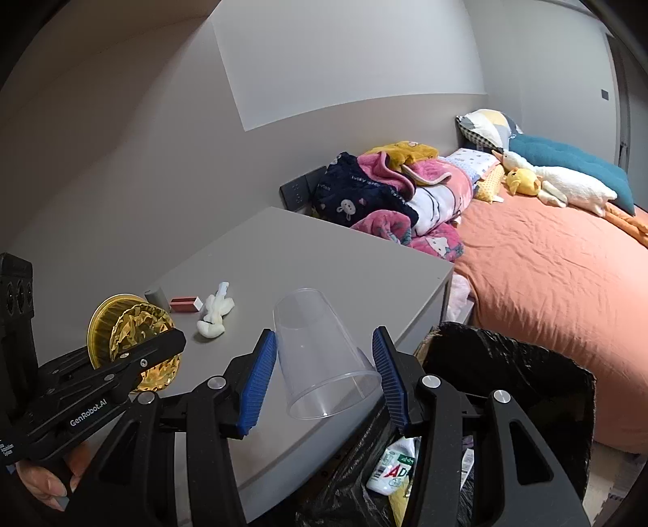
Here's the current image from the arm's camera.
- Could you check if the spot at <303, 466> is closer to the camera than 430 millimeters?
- Yes.
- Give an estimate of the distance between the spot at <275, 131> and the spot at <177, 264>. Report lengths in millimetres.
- 418 millimeters.
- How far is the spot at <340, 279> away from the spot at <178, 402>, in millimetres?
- 299 millimeters.
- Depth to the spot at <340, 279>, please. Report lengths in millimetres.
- 356 millimeters.
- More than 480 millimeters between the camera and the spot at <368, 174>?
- Yes.
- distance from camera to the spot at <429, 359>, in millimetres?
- 379 millimeters.
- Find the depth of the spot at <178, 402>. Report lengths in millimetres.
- 68 millimeters.
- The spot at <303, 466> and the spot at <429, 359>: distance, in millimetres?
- 266 millimeters.
